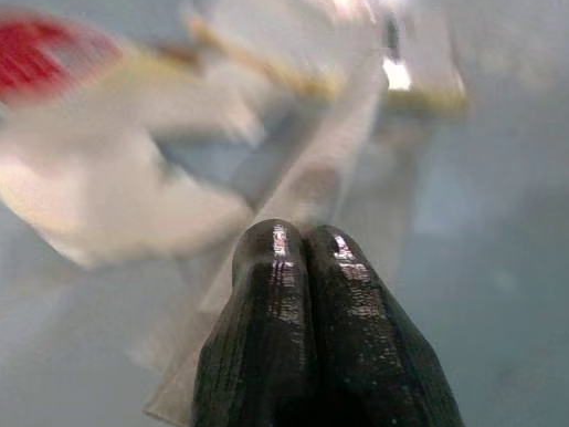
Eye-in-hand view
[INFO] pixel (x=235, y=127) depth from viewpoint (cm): 21.5
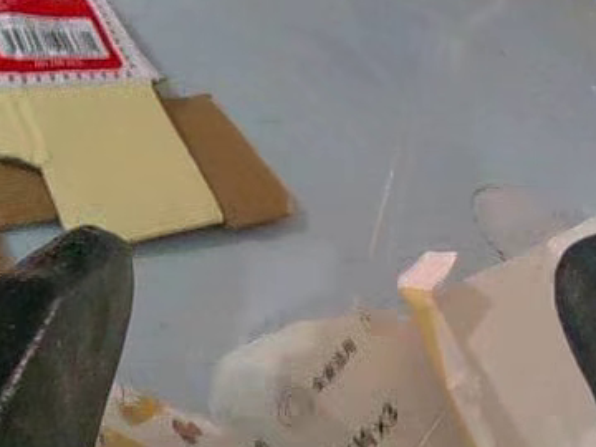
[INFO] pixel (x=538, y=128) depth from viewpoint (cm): 33.4
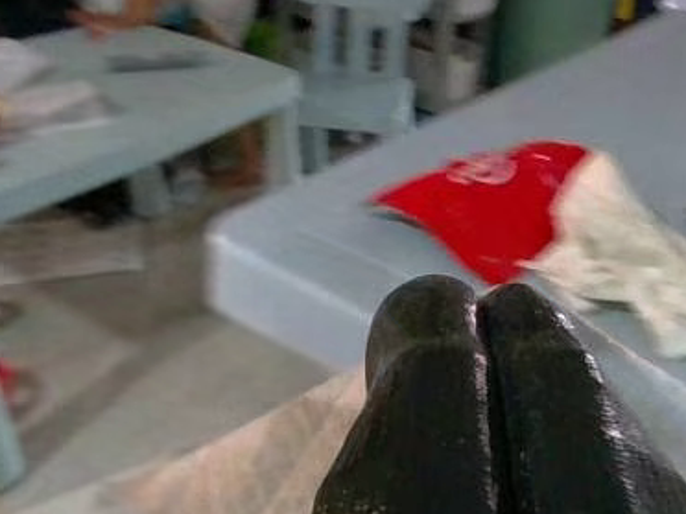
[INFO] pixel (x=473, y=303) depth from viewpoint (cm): 9.5
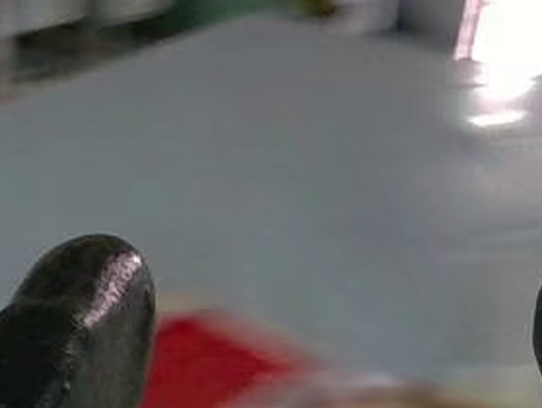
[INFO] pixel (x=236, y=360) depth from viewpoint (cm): 30.9
